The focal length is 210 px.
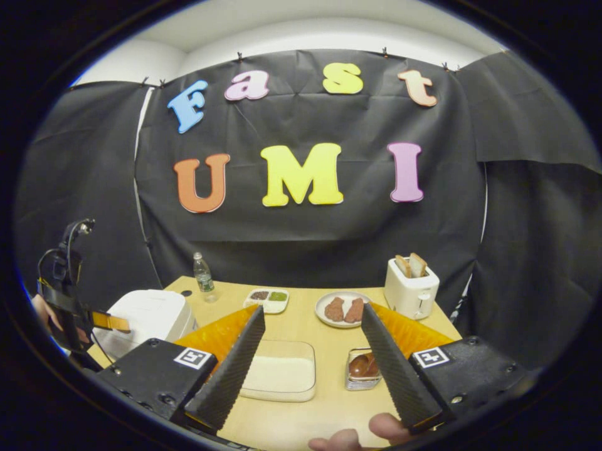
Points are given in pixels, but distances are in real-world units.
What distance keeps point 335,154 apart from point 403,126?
1.283ft

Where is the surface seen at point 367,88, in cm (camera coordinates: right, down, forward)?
(32.8, -79.5, 75.6)

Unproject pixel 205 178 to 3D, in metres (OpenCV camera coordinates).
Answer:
(-0.465, -0.257, 0.881)

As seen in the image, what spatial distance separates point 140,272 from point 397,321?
123.8cm

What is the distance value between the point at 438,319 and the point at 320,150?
900mm

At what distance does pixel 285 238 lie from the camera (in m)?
0.926

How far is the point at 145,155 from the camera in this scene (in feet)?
2.472

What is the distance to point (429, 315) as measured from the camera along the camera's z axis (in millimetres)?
505

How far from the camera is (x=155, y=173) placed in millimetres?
802

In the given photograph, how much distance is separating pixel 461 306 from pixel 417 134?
45.15 inches

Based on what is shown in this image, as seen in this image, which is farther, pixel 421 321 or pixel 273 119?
pixel 273 119

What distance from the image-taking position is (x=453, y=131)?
712 mm

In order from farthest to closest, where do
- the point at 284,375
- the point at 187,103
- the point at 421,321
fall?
the point at 187,103
the point at 421,321
the point at 284,375

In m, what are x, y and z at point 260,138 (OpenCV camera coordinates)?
(-0.193, -0.462, 0.857)

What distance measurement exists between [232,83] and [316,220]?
0.971m

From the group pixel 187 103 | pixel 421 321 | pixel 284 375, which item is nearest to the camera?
pixel 284 375

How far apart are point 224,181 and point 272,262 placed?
49.0cm

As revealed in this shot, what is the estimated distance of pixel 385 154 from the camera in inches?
32.02

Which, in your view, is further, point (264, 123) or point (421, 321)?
point (264, 123)

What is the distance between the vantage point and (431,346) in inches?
2.65

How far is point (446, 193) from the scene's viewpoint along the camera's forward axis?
30.83 inches

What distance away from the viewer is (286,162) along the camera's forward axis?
34.42 inches
